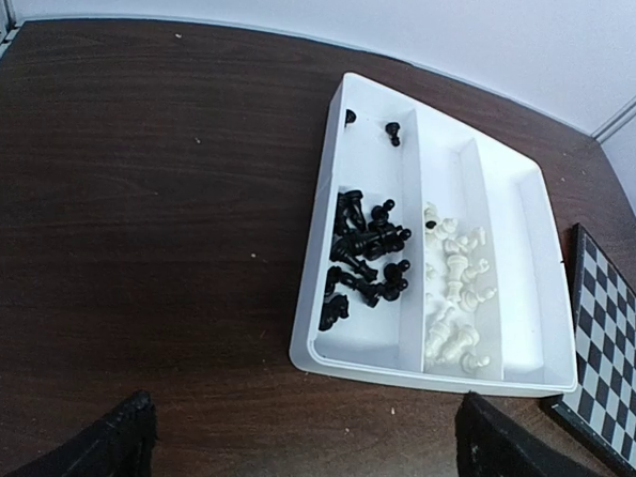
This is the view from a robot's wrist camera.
Along the gripper's own axes, the tiny black chessmen near 392,128 is offset from the fingertips by 3.4 inches right, 1.5 inches up and 11.7 inches forward.
Along the gripper's own axes, the white tray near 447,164 is offset from the fingertips by 6.0 inches right, 0.1 inches up and 11.8 inches forward.
To line up with the black-and-grey chessboard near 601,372, the gripper must shift right.
Distance from the fingertips to the white chessmen near 468,337: 8.6 inches.
To be level with the black-and-grey chessboard, the gripper must still advance 5.6 inches.
